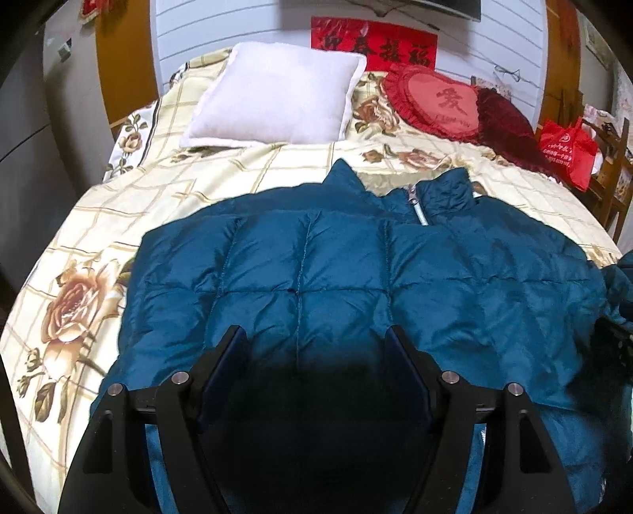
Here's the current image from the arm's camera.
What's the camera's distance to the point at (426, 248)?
17.2 centimeters
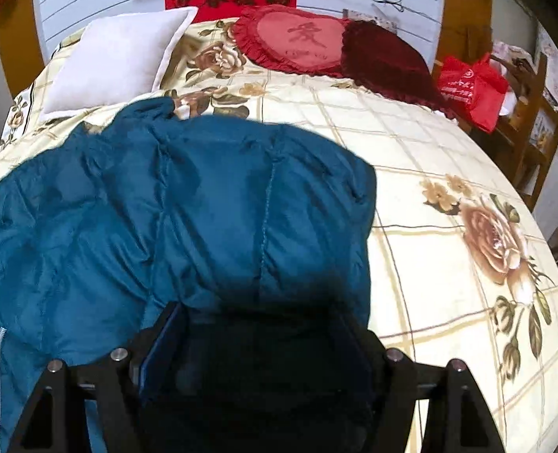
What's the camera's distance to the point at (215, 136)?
13.8 centimeters
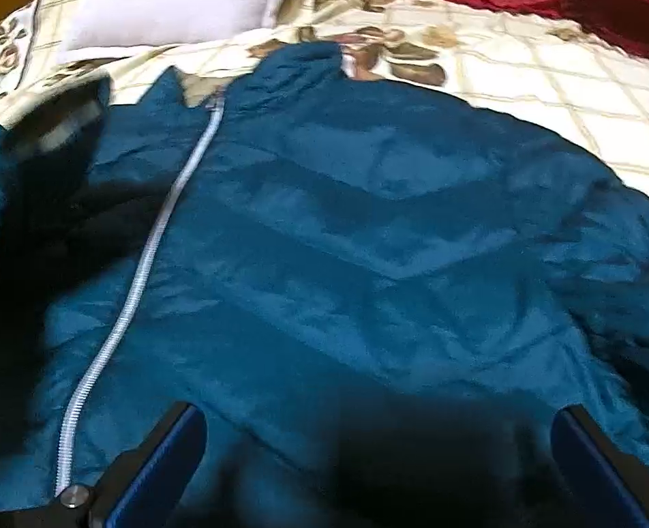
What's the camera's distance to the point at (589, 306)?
14.4 centimeters
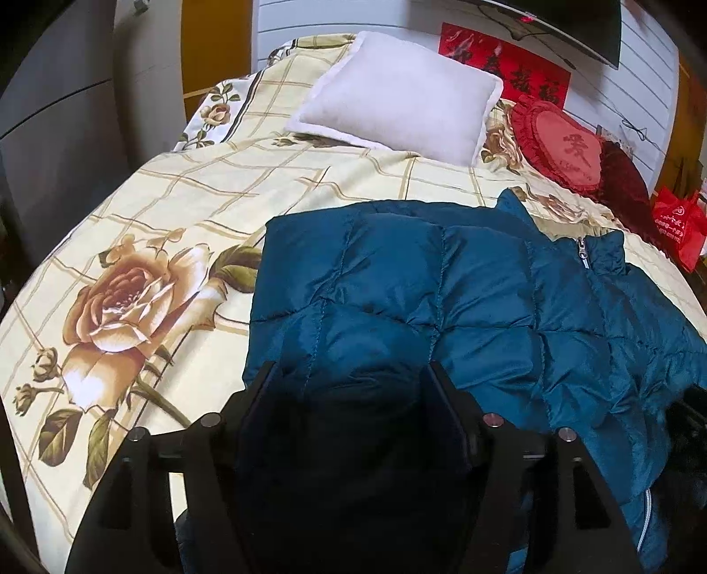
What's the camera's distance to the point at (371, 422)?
9.9 centimeters
